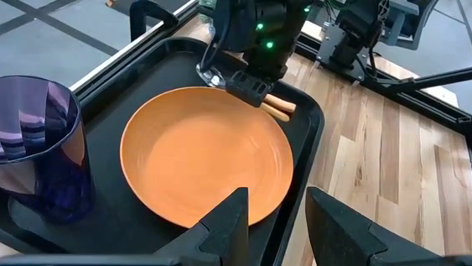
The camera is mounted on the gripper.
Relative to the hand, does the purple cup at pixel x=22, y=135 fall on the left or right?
Left.
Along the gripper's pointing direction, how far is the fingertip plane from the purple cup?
14.0cm.
